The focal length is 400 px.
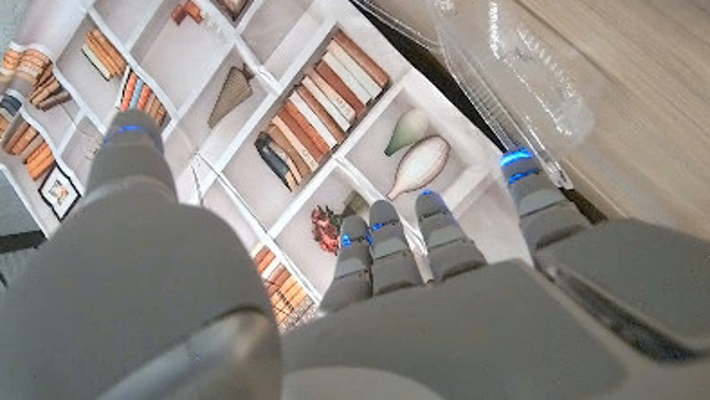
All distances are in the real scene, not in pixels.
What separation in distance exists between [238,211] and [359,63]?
34.4cm

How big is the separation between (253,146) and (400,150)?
282 mm

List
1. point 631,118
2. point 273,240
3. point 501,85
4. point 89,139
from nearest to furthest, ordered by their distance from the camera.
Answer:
point 631,118, point 501,85, point 273,240, point 89,139

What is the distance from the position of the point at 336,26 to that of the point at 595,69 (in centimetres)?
49.9

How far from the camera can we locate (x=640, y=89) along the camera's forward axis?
0.881 ft

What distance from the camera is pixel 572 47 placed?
0.294 meters

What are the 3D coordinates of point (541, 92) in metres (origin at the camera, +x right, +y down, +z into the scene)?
(0.150, -0.083, 0.362)

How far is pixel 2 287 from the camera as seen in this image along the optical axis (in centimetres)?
136.2

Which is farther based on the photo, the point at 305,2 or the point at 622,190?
the point at 305,2

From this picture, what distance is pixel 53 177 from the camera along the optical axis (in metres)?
0.866

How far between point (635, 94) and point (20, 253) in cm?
204.3

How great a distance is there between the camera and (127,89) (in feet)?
2.678

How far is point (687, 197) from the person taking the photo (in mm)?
348

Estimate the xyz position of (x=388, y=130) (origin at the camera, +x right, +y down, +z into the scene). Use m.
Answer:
(0.050, -0.109, 0.697)

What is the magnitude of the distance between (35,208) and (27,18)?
419 mm

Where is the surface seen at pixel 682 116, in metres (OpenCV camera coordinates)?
(0.180, -0.044, 0.260)

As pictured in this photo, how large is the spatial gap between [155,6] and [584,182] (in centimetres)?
82.6

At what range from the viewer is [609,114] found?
33.2 cm

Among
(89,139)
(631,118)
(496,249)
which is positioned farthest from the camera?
(89,139)

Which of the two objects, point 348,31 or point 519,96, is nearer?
point 519,96

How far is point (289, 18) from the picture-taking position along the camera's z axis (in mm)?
728

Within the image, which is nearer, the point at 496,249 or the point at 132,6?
the point at 496,249

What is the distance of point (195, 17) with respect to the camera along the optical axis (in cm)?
78.1
